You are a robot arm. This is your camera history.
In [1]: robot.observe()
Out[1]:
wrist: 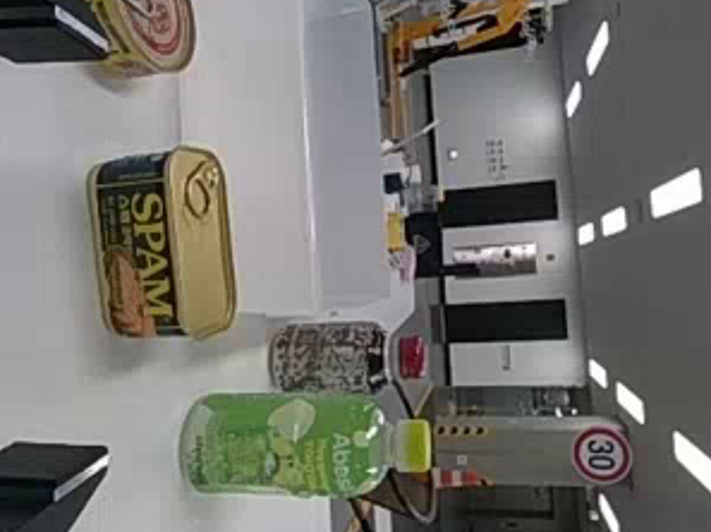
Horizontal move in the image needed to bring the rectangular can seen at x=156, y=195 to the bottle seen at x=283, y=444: right.
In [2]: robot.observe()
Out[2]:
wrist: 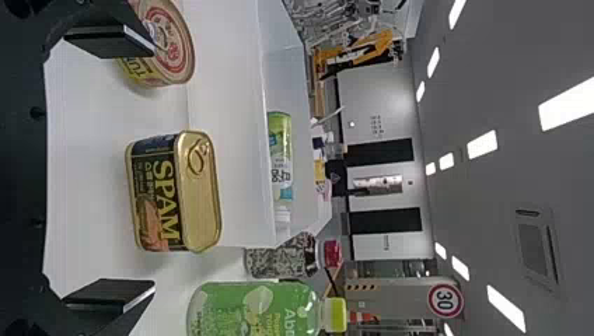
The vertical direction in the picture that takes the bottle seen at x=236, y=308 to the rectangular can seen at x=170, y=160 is up.
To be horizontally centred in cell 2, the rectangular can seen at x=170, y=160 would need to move right.
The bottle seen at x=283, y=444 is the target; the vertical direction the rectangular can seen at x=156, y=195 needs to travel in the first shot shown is down.
